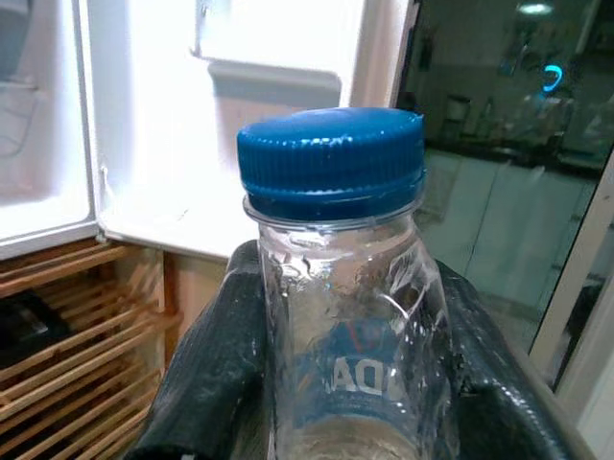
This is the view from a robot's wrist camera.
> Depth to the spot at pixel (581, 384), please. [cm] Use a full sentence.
Along the camera's viewing axis, the spot at pixel (581, 384) is 83.9 centimeters out.
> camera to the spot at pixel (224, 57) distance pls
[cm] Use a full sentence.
The depth of the spot at pixel (224, 57) is 42.4 centimeters.
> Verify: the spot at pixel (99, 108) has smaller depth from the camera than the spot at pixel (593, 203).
Yes
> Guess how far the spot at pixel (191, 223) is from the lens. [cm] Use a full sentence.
From the lens, the spot at pixel (191, 223) is about 49.7 centimeters away.
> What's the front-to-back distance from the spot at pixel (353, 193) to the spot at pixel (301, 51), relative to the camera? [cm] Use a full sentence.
The depth of the spot at pixel (301, 51) minus the depth of the spot at pixel (353, 193) comes out to 33.8 centimeters.
